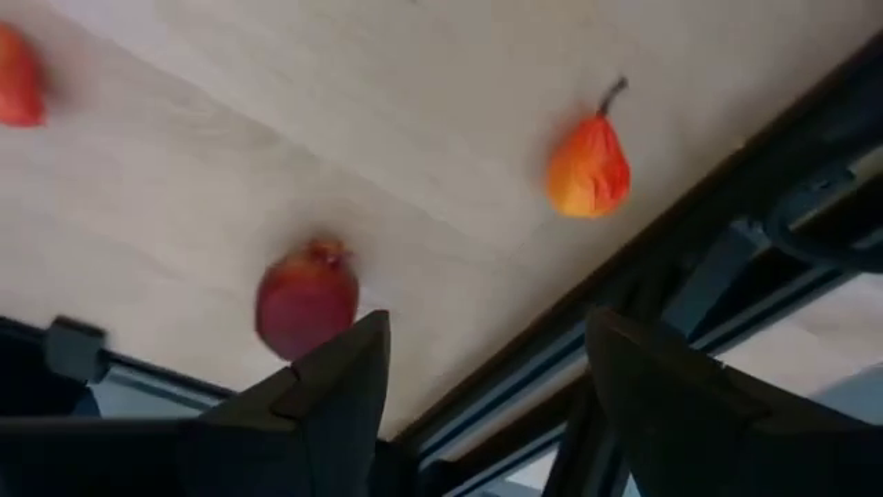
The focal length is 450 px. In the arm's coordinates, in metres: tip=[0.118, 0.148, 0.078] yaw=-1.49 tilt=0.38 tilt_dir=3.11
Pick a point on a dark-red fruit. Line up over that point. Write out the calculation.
Dark-red fruit: at (306, 300)
Going straight down, the gripper lands at: (482, 155)
Offset right in the image ~ -0.067 m
Offset up in the image ~ -0.047 m
Image right, in the arm's axes = (cos(yaw), sin(yaw)) = (cos(-1.49), sin(-1.49)) = (0.081, -0.997)
Image up, in the arm's axes = (-sin(yaw), cos(yaw)) = (0.997, 0.081)
Move = offset right * image right + offset up * image up = -0.067 * (0.081, -0.997) + (-0.047) * (0.997, 0.081) = (-0.052, 0.063) m
Goal = tip + move = (0.118, 0.148) + (-0.052, 0.063) = (0.066, 0.211) m
Distance to move = sqrt((-0.052)**2 + 0.063**2) = 0.082 m
Lined up before moving (within 0.02 m)? 0.082 >= 0.02, so no
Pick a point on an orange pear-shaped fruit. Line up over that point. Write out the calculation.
Orange pear-shaped fruit: at (588, 164)
Going straight down, the gripper lands at: (482, 155)
Offset right in the image ~ 0.035 m
Offset up in the image ~ 0.007 m (as if seen from straight overhead; perspective puts the point's pixel below the landing spot)
Image right, in the arm's axes = (cos(yaw), sin(yaw)) = (cos(-1.49), sin(-1.49)) = (0.081, -0.997)
Image up, in the arm's axes = (-sin(yaw), cos(yaw)) = (0.997, 0.081)
Move = offset right * image right + offset up * image up = 0.035 * (0.081, -0.997) + 0.007 * (0.997, 0.081) = (0.010, -0.034) m
Goal = tip + move = (0.118, 0.148) + (0.010, -0.034) = (0.128, 0.114) m
Distance to move = sqrt(0.010**2 + (-0.034)**2) = 0.035 m
Lined up before moving (within 0.02 m)? 0.035 >= 0.02, so no
